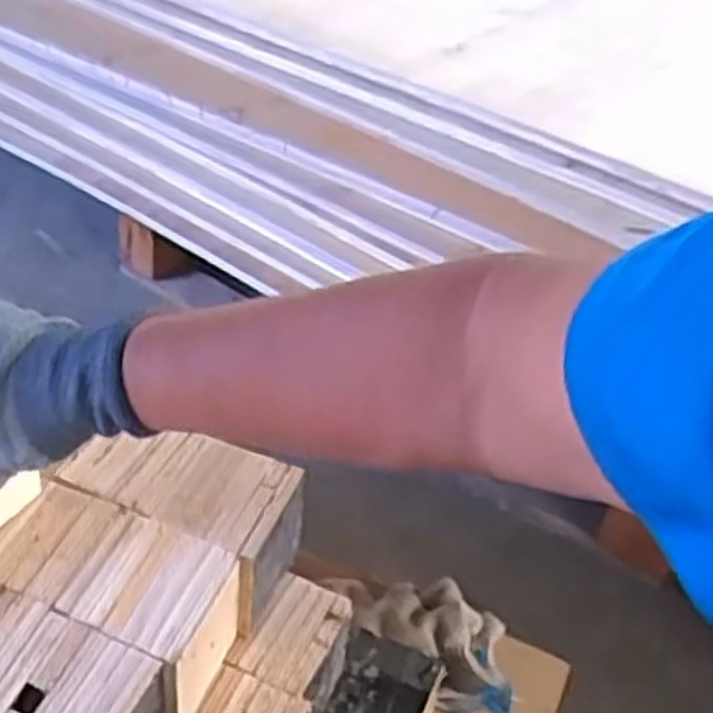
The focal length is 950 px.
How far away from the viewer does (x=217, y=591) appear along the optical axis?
23.54 inches

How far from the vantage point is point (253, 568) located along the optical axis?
0.626 metres

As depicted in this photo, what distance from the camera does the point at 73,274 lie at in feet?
4.812

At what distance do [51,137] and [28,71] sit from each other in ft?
0.331

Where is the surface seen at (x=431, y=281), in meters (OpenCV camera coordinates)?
(0.031, -0.034, 0.448)

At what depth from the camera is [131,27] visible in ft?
3.867

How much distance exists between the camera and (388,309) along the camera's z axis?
45.3cm

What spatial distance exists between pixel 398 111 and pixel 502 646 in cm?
55.5

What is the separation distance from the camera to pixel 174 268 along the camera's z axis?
144.1 centimetres

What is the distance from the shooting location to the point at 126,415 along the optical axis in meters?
0.493

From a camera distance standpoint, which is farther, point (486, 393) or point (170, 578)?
point (170, 578)

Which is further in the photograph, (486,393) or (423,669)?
(423,669)

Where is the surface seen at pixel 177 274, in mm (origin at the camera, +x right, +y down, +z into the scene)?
(-280, -128, 1450)

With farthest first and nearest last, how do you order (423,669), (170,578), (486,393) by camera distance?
(423,669), (170,578), (486,393)

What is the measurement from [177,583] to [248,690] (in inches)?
4.05

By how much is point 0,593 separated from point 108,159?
0.875 m

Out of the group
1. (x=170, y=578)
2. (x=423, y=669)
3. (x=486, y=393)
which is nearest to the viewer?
(x=486, y=393)

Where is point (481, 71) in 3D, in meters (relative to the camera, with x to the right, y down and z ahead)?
(0.138, -0.337, 1.187)

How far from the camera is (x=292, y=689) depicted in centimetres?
64.4

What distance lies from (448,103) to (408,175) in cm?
8.9

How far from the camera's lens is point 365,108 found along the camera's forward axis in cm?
106.3

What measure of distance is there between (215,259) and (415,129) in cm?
38.8
